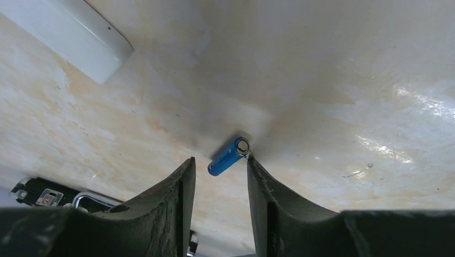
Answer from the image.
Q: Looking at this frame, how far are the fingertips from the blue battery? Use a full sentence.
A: The distance from the fingertips to the blue battery is 0.022 m.
